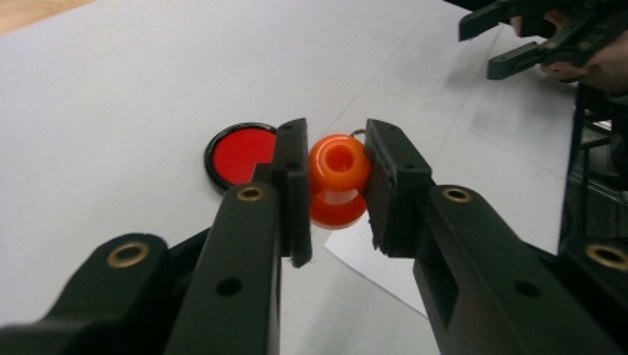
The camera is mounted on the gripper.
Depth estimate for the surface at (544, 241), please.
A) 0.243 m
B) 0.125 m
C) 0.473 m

A

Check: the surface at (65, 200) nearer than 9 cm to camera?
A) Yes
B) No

B

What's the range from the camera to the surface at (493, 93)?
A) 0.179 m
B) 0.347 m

B

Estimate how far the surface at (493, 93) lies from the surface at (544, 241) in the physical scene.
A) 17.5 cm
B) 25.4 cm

A

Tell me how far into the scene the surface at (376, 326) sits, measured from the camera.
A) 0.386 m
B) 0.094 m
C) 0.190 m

C

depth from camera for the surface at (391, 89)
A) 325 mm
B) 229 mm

A

